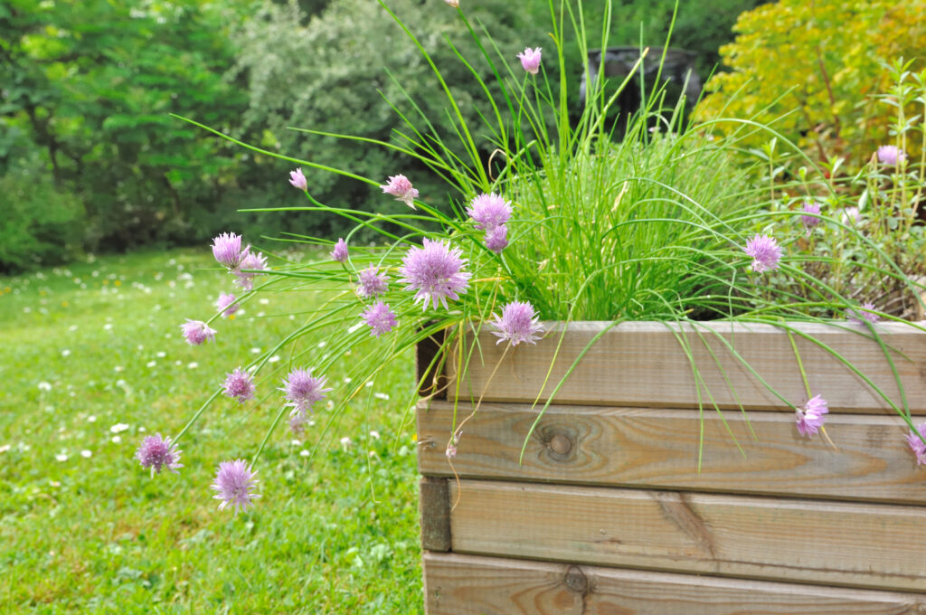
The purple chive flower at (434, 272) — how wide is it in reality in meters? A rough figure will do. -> approximately 0.04 m
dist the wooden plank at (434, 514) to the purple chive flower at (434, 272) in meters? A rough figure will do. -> approximately 0.24 m
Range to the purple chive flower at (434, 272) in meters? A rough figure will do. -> approximately 0.51 m
